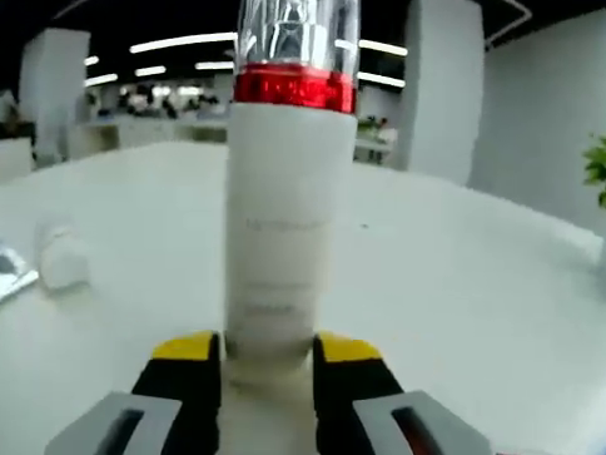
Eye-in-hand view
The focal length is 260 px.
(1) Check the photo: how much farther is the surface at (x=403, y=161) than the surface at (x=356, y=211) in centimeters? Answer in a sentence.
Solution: Measured from the camera, the surface at (x=403, y=161) sits behind the surface at (x=356, y=211) by 215.3 cm.
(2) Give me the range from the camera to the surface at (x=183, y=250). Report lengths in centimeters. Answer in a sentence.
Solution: Looking through the camera, the surface at (x=183, y=250) is about 20.2 cm away.
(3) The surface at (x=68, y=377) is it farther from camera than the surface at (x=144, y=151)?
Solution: Nope.
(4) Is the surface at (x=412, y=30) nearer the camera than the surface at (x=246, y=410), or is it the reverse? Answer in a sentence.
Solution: Between the surface at (x=412, y=30) and the surface at (x=246, y=410), the one closer to the camera is the surface at (x=246, y=410).
